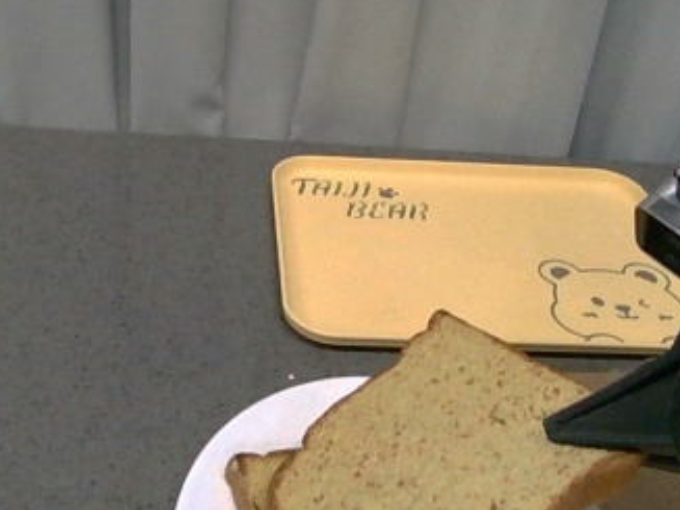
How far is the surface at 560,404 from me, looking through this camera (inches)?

15.0 in

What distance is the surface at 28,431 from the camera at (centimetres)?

43.3 cm

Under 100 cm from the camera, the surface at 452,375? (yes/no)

yes

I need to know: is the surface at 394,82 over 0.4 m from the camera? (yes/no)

yes

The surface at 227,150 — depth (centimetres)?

72.6 cm

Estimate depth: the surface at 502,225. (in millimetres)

672 mm

